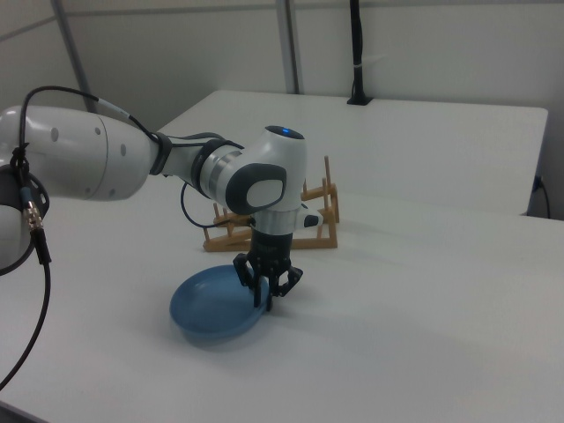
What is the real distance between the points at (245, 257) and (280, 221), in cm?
13.2
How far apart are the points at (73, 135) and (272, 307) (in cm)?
54.0
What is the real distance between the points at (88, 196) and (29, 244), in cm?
12.3
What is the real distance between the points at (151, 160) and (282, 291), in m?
0.403
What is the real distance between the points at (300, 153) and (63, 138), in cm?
38.6
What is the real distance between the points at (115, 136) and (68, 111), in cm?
5.9
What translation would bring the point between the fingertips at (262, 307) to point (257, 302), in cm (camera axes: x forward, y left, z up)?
0.0, 0.9, 0.9
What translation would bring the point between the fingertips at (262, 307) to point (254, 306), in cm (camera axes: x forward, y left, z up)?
-0.9, 1.5, 0.3
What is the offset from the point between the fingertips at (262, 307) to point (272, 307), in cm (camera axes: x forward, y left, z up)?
-1.6, -2.1, 0.3
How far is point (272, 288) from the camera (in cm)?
100.1
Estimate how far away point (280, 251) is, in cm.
94.8
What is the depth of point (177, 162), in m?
0.860
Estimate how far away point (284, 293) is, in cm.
99.6
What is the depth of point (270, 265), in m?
0.983
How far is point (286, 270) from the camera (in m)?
0.978
